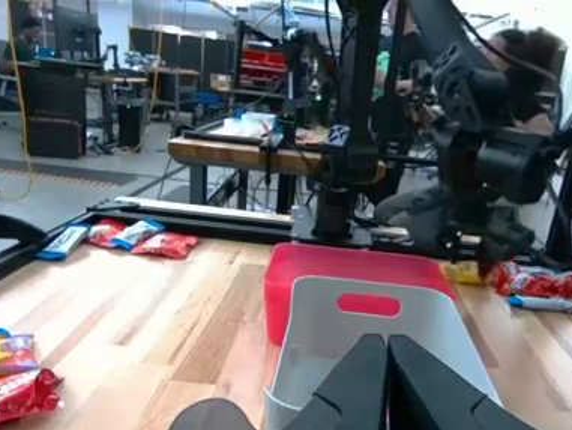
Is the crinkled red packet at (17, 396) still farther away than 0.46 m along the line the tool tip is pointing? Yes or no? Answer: No.
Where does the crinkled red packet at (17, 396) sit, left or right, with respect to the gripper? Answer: Going by the photo, left.
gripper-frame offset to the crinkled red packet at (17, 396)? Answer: Go 0.239 m to the left, 0.139 m down and 0.189 m forward.
